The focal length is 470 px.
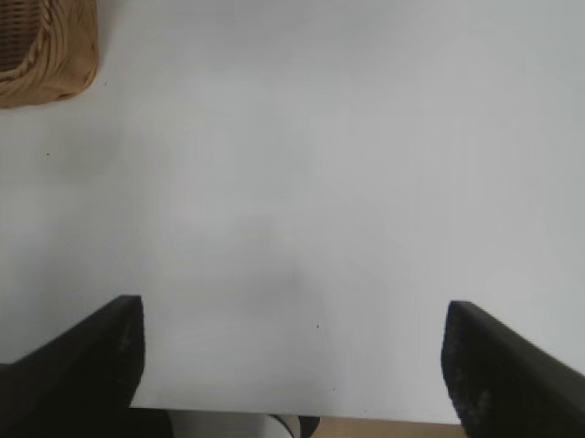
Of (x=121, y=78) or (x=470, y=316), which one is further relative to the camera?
(x=121, y=78)

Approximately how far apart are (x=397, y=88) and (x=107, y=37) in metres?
0.21

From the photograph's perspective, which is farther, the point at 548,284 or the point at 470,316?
the point at 548,284

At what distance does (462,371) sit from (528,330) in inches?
8.44

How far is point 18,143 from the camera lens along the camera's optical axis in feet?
1.09

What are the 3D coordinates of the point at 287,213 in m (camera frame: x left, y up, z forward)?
(0.005, -0.004, 0.313)

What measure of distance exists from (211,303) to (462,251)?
0.17 meters

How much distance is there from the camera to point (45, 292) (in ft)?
1.04

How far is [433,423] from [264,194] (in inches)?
7.07

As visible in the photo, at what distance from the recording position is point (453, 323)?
0.12 metres

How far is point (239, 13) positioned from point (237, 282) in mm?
190

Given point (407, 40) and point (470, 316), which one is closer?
point (470, 316)

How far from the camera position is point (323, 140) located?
0.32m

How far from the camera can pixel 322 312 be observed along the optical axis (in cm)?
30.3

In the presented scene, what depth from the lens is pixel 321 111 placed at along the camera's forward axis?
12.66 inches

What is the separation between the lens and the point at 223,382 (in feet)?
0.99

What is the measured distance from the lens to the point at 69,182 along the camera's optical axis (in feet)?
1.07

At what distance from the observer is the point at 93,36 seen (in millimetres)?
323

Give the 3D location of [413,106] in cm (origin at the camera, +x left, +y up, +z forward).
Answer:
(-8.0, 6.9, 31.8)

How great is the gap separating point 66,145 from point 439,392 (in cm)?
29.8

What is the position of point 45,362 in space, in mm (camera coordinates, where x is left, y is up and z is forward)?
(45, -28, 84)
